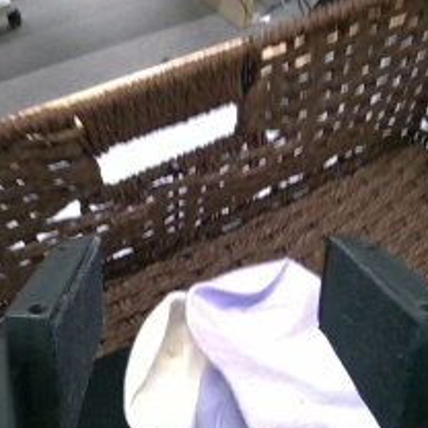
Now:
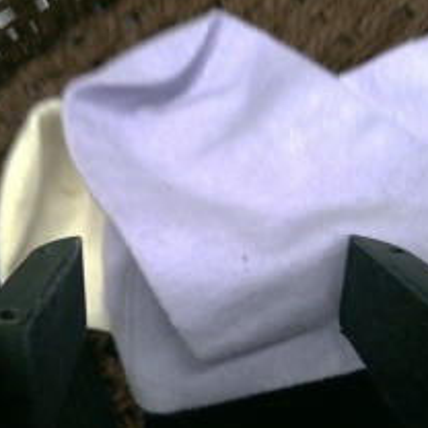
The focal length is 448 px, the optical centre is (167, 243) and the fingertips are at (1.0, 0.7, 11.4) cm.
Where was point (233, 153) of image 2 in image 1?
[293, 346]
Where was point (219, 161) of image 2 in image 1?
[283, 348]
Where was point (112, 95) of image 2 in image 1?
[217, 295]
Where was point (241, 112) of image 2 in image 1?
[299, 321]
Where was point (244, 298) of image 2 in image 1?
[300, 427]
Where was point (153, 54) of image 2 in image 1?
[246, 275]
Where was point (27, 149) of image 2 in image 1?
[160, 318]
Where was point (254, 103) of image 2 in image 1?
[308, 318]
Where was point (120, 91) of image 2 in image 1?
[223, 294]
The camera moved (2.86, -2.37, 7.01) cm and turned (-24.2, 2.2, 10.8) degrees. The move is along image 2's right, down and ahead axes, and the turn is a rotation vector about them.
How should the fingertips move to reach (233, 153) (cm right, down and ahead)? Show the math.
In image 1: (293, 346)
Lens distortion: small
Corrected for the turn = (293, 346) rotated by (24.2, -2.2, -10.8) degrees = (274, 131)
Shift in x = 274 - 233 = 41 px
Pixels from centre = 274 - 167 = 107 px
Depth = (focal length * move right - pixels from centre * move ahead) / shift = (448 * 2.86 - 107 * 7.01) / 41 = (1281.28 - 750.07) / 41 = 531.21 / 41 = 13.0 cm
Right of the camera = (x - centre x) * depth / focal length = (233 - 167) * 13.0 / 448 = 1.9 cm
Down from the camera = (y - centre y) * depth / focal length = (153 - 243) * 13.0 / 448 = -2.6 cm
From the fingertips = (right, down, depth) - fingertips = (1.9, -2.6, 13.0) - (1.0, 0.7, 11.4) = (0.9, -3.3, 1.6) cm
Between the fingers? no
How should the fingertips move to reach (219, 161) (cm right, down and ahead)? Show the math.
In image 1: (283, 348)
Lens distortion: small
Corrected for the turn = (283, 348) rotated by (24.2, -2.2, -10.8) degrees = (264, 135)
Shift in x = 264 - 219 = 45 px
Pixels from centre = 264 - 167 = 97 px
Depth = (focal length * move right - pixels from centre * move ahead) / shift = (448 * 2.86 - 97 * 7.01) / 45 = (1281.28 - 679.97) / 45 = 601.31 / 45 = 13.4 cm
Right of the camera = (x - centre x) * depth / focal length = (219 - 167) * 13.4 / 448 = 1.6 cm
Down from the camera = (y - centre y) * depth / focal length = (161 - 243) * 13.4 / 448 = -2.5 cm
From the fingertips = (right, down, depth) - fingertips = (1.6, -2.5, 13.4) - (1.0, 0.7, 11.4) = (0.6, -3.2, 2.0) cm
Between the fingers? no
